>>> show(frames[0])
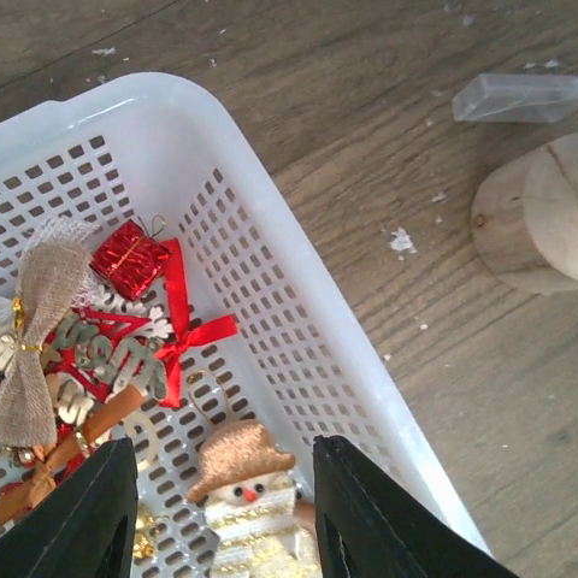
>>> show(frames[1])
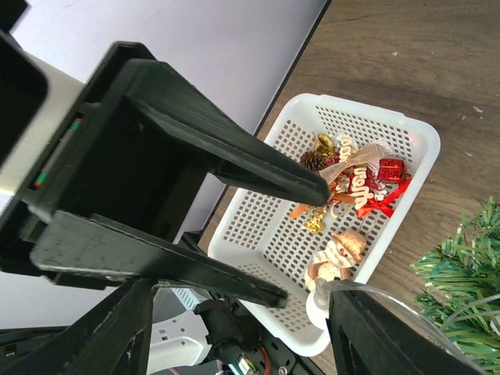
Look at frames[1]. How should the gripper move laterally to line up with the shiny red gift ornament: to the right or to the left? Right.
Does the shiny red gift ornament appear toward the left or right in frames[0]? Left.
